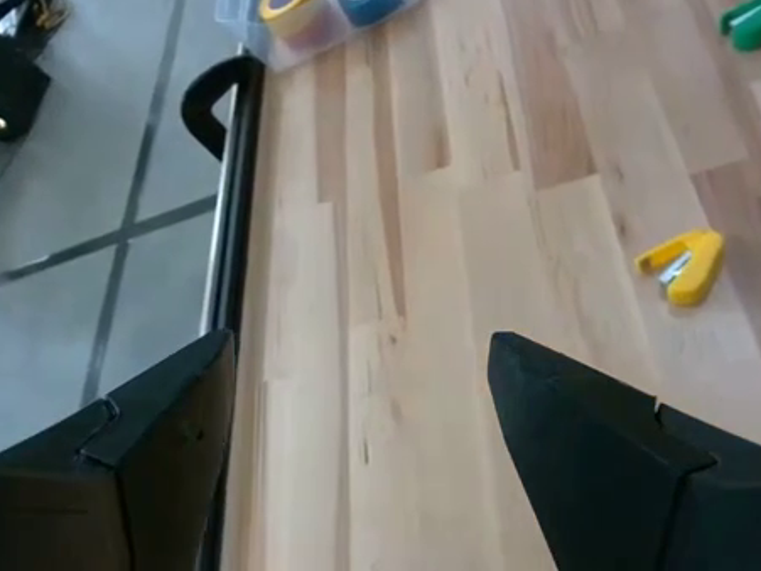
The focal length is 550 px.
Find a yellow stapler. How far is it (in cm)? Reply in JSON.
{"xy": [690, 255], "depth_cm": 28.0}
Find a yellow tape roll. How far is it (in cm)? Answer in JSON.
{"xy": [292, 5], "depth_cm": 51.7}
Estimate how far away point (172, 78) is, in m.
2.560
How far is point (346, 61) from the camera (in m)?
0.520
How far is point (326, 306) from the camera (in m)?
0.405
